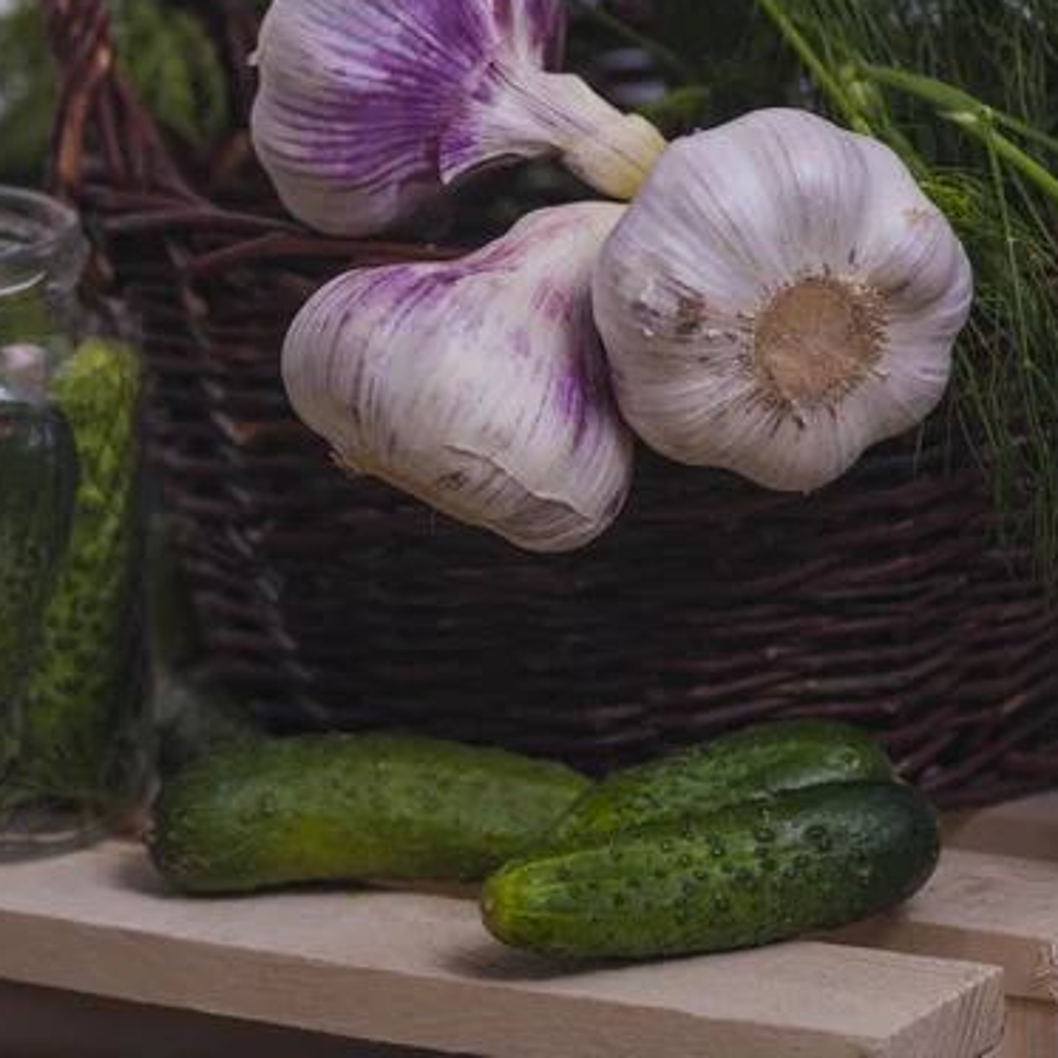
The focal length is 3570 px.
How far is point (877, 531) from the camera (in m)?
0.679
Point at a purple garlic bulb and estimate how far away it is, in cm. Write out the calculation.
Location: (475, 381)
Opposite edges: (304, 307), (631, 452)
Span in pixels = √((631 − 304)² + (452 − 307)²) = 358 px
Real span ≈ 6.3 cm
Distance from the camera = focal length × real span ÷ span in pixels = 3570 × 6.3 ÷ 358 = 62.8 cm
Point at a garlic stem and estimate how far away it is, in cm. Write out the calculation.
Location: (554, 131)
Opposite edges: (458, 117), (665, 146)
Span in pixels = √((665 − 458)² + (146 − 117)²) = 209 px
Real span ≈ 4.0 cm
Distance from the camera = focal length × real span ÷ span in pixels = 3570 × 4.0 ÷ 209 = 68.3 cm
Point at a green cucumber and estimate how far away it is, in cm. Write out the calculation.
Location: (719, 875)
Opposite edges: (480, 914), (934, 835)
Span in pixels = √((934 − 480)² + (914 − 835)²) = 461 px
Real span ≈ 8.2 cm
Distance from the camera = focal length × real span ÷ span in pixels = 3570 × 8.2 ÷ 461 = 63.5 cm
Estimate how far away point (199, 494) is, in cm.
74.3
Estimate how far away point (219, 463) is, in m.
0.728
